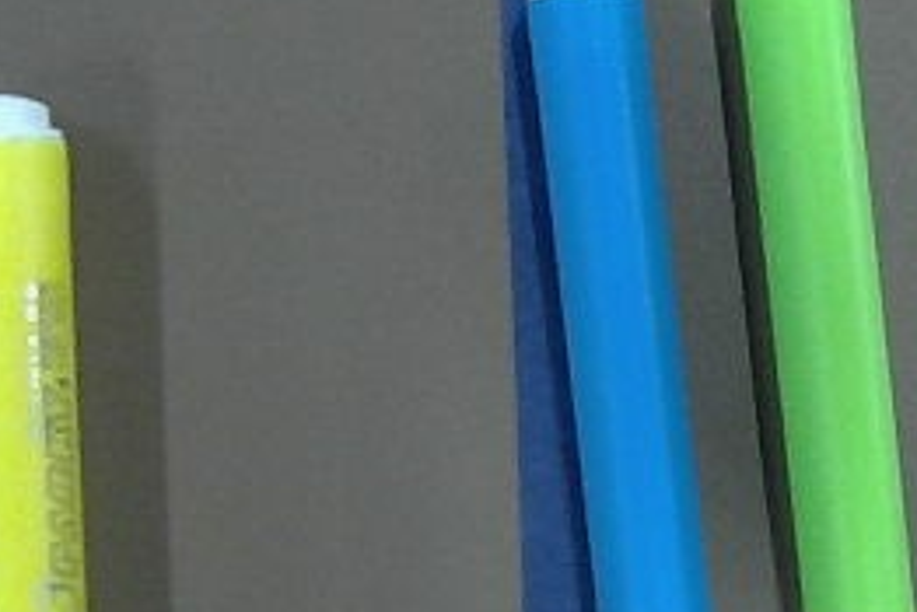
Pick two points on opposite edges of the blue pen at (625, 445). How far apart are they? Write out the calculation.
Real span ≈ 1.4 cm
Edge pixels: (584, 450), (691, 438)
Span in pixels = √((691 - 584)² + (450 - 438)²) = 108 px
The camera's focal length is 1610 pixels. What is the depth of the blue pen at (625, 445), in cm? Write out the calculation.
Depth = focal length × real span / span in pixels = 1610 × 1.4 / 108 = 20.9 cm
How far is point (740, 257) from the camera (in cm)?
22.8
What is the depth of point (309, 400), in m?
0.225
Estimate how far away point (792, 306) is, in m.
0.218
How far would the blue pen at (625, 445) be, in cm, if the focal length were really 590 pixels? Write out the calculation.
Depth = focal length × real span / span in pixels = 590 × 1.4 / 108 = 7.6 cm
